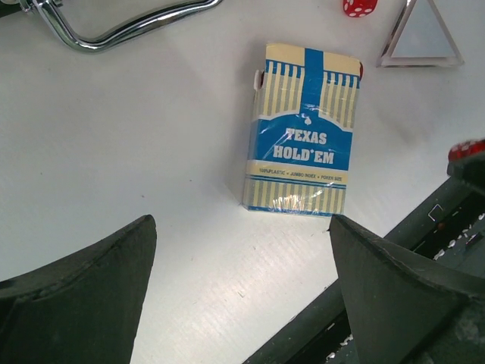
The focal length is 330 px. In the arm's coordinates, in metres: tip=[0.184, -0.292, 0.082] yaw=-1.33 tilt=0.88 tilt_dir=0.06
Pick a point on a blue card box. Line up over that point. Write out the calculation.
Blue card box: at (302, 129)
Where the gripper would land: (221, 207)
Error right in the image ≈ 0.050 m
Error up in the image ≈ 0.051 m
Image right, in the arm's axes = (cos(yaw), sin(yaw)) = (cos(-1.33), sin(-1.33)) = (0.238, -0.971)
Image up, in the arm's axes = (-sin(yaw), cos(yaw)) = (0.971, 0.238)
Move = error right * image right + error up * image up = 0.050 * (0.238, -0.971) + 0.051 * (0.971, 0.238) = (0.061, -0.036) m
New position = tip + move = (0.184, -0.292) + (0.061, -0.036) = (0.245, -0.328) m
Length of the move = sqrt(0.061^2 + (-0.036)^2) = 0.071 m
Lined up already (within 0.02 m)? 0.071 >= 0.02, so no
